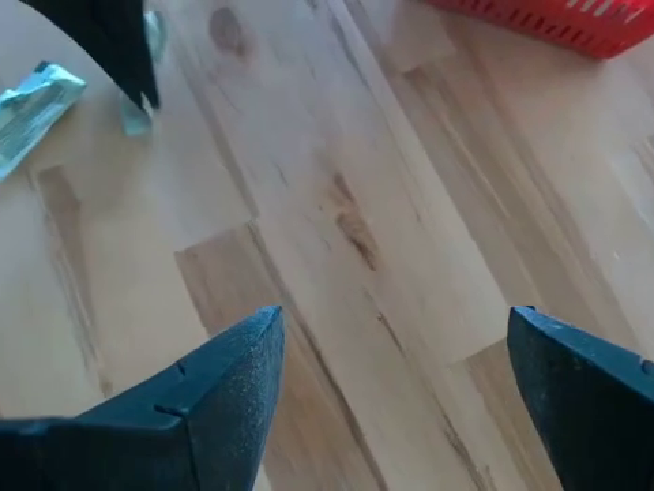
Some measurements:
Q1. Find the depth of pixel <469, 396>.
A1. roughly 0.197 m

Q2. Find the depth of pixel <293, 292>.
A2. roughly 0.206 m

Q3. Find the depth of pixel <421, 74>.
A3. roughly 0.233 m

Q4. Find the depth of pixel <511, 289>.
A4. roughly 0.207 m

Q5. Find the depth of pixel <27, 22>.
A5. roughly 0.236 m

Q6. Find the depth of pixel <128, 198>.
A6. roughly 0.215 m

